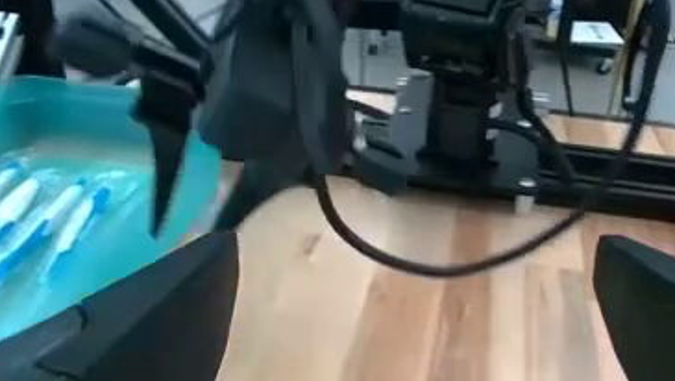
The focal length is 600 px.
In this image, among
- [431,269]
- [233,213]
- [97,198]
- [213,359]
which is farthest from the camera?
[97,198]

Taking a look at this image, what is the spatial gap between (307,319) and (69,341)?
28.4cm

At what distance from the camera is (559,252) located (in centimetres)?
39.7

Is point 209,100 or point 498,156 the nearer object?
point 209,100

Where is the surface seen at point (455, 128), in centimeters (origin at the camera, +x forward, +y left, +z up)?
(44.9, -9.0, 4.7)

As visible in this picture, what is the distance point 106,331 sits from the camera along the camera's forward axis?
6.9cm

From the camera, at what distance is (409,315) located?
0.35m

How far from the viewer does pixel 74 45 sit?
0.25 m

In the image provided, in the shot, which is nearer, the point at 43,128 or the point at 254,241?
the point at 254,241

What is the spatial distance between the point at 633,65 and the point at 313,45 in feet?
4.16

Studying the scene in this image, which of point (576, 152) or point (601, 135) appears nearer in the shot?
point (576, 152)

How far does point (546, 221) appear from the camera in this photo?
42.9 cm

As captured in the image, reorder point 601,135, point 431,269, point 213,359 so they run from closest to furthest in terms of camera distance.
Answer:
1. point 213,359
2. point 431,269
3. point 601,135

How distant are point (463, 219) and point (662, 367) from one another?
34.7 centimetres

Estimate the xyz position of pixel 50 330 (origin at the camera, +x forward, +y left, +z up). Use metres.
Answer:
(0.070, 0.032, -0.016)

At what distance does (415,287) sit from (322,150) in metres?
0.16

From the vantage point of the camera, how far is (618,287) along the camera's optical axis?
3.85 inches

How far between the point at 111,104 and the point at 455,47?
0.27 m

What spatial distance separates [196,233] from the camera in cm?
41.1

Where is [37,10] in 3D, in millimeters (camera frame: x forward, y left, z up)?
(489, 244, 147)

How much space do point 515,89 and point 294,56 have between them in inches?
9.93

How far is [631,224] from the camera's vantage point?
42.6 centimetres

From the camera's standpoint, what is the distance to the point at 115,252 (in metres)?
0.34
